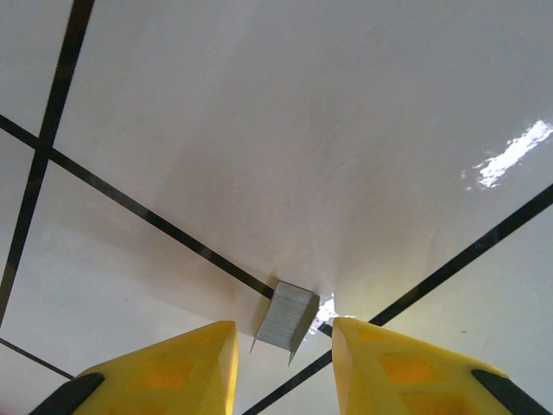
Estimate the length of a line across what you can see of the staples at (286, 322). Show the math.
Physical size ~ 1.3 cm
Opposite edges: (266, 314), (307, 331)
Size in the image = sqrt((307 - 266)**2 + (331 - 314)**2) = 44 px
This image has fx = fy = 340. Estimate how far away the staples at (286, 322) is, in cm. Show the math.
Depth = focal length * physical size / size in the image = 340 * 1.3 / 44 = 10.0 cm
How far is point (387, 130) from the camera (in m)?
0.070
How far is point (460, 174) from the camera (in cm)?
7.2
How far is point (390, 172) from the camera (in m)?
0.075
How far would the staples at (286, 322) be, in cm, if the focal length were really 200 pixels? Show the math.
Depth = focal length * physical size / size in the image = 200 * 1.3 / 44 = 5.9 cm
